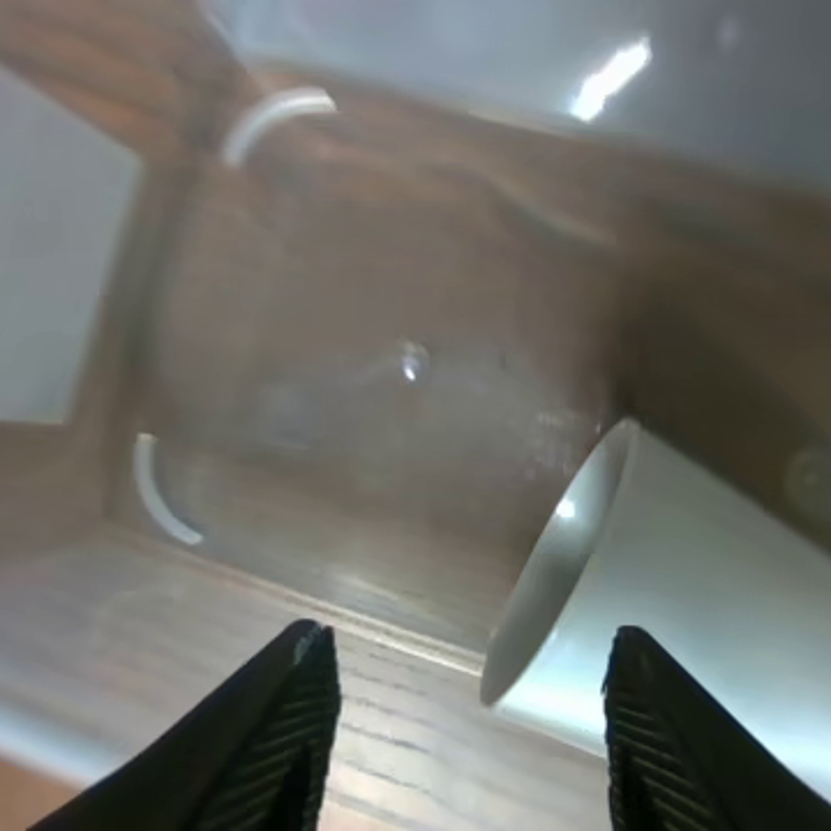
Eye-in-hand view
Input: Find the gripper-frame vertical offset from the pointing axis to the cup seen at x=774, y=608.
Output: In the gripper's frame, the vertical correction needed to align with the cup seen at x=774, y=608 is 27 millimeters down.
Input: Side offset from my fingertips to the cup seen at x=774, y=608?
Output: For the cup seen at x=774, y=608: 63 millimeters to the right.
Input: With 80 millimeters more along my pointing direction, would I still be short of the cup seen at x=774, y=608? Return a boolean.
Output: false
